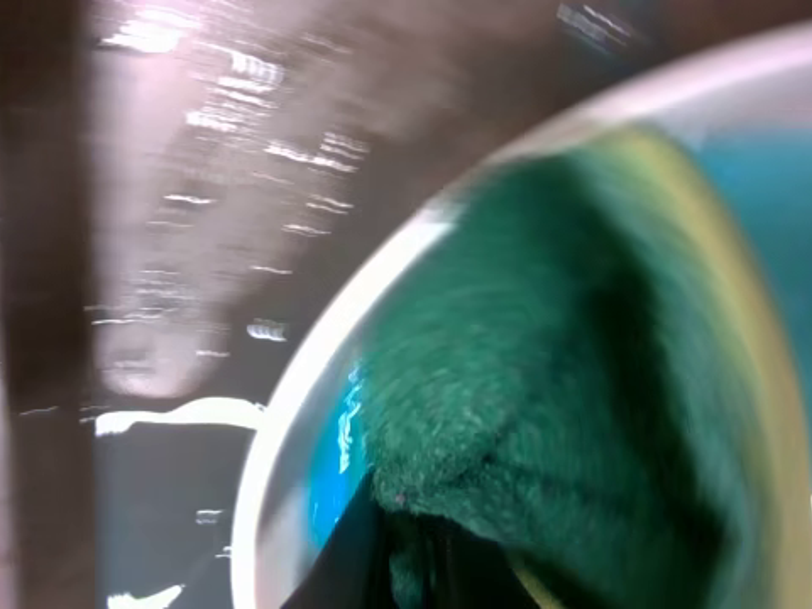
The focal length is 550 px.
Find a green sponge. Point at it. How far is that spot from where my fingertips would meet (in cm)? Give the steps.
Where the fingertips would meet: pixel (412, 500), depth ≈ 9.5 cm
Green sponge: pixel (564, 383), depth ≈ 8.9 cm
Ahead = object depth − fingertip depth = 8.9 − 9.5 = -0.6 cm
Right of the fingertips ≈ 2.5 cm
Down from the fingertips ≈ -2.1 cm
Total distance = √(ahead² + right² + down²) = √((-0.6)² + 2.5² + (-2.1)²) = 3.3 cm
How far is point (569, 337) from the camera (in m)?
0.087
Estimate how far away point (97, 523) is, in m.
0.119
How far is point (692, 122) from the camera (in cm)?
7.7
